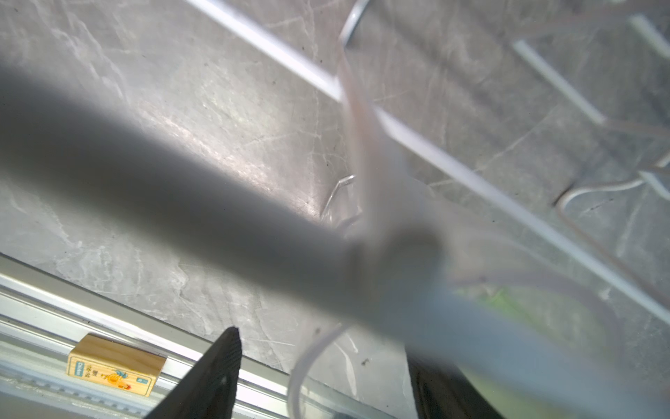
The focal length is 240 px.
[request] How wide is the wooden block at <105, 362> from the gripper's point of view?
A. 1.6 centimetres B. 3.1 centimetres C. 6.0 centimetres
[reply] B.
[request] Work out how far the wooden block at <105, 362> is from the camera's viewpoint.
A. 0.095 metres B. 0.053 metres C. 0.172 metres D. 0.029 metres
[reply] C.
